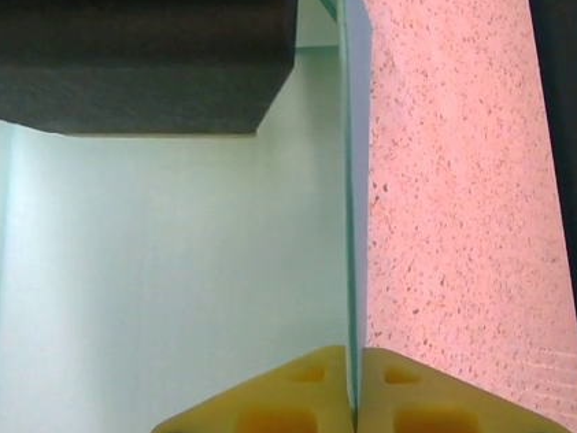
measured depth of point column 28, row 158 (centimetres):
15.7
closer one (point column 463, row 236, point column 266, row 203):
point column 266, row 203
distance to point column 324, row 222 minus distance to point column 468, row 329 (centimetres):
-19.4
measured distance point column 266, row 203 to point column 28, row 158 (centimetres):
6.9
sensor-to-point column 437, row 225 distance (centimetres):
30.9
